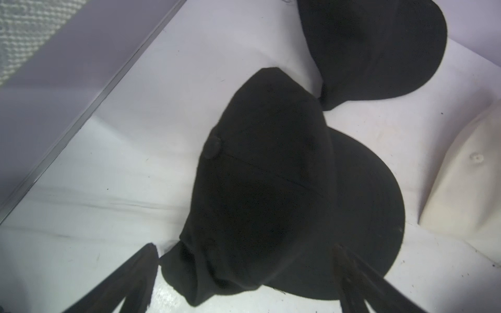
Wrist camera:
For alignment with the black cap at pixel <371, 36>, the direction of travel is right.
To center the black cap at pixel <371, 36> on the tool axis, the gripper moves 12.8 cm right and 10.8 cm up.
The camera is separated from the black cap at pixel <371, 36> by 18.0 cm.
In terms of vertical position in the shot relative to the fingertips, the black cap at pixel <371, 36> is further up.
